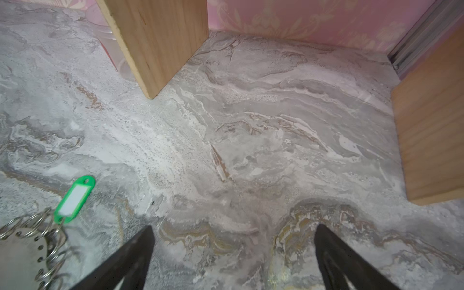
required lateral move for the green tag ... left
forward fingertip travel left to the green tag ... 64 mm
